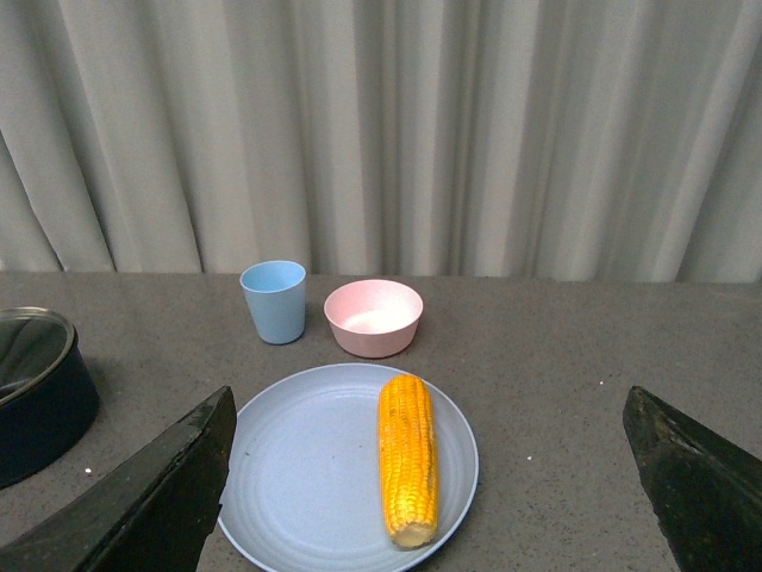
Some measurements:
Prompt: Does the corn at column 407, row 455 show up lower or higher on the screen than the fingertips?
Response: In the photo, the corn at column 407, row 455 appears lower than the fingertips.

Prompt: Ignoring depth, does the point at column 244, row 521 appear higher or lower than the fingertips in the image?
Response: In the image, the point at column 244, row 521 appears lower than the fingertips.

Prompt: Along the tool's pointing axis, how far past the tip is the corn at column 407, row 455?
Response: Still 18.2cm.

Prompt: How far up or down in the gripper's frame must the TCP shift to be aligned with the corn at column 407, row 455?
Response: Move 22.9cm down.

